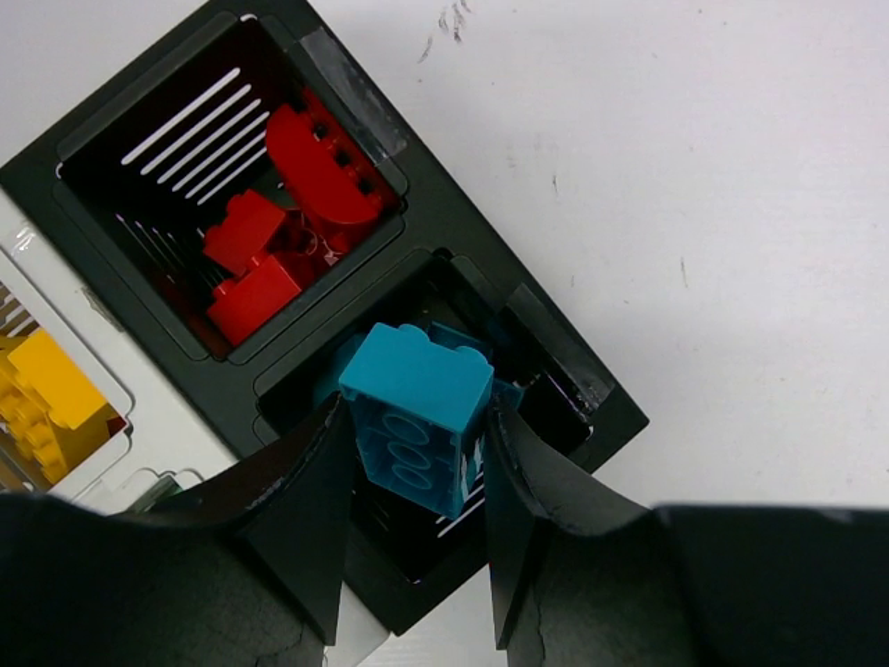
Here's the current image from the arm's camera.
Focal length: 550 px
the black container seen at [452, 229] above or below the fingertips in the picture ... Above.
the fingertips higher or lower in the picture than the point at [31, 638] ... Higher.
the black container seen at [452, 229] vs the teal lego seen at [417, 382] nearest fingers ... The teal lego.
